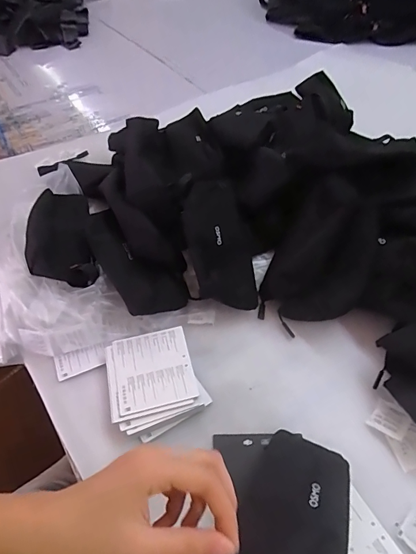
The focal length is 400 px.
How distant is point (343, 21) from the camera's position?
1.17m

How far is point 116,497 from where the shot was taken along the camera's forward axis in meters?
0.24

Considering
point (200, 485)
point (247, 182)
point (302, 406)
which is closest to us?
point (200, 485)

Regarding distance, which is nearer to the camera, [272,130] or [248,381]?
[248,381]

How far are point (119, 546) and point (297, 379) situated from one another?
0.977 ft

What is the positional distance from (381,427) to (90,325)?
14.16 inches

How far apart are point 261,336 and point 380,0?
1.12 metres

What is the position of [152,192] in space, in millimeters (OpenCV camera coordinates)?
(-79, -119, 564)

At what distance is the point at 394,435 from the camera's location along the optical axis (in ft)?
1.43

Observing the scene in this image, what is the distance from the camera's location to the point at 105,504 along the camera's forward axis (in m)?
0.24

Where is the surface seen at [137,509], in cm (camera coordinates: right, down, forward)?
(-4.2, 14.0, 24.0)

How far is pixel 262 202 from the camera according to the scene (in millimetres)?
570

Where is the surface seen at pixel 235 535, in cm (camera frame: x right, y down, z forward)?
(1.7, 16.2, 24.9)

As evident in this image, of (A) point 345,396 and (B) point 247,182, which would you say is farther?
(B) point 247,182

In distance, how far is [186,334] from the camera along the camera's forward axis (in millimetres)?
523

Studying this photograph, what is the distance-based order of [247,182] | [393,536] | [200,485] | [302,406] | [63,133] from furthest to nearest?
[63,133], [247,182], [302,406], [393,536], [200,485]

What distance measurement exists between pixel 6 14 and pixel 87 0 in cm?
45.2

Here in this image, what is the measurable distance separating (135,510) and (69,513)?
0.04 m

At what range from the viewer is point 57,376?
0.49m

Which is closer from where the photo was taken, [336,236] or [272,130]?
[336,236]

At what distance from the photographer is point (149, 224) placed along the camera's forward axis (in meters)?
0.56

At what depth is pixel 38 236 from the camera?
1.780 feet

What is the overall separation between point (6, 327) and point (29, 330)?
3.0 cm
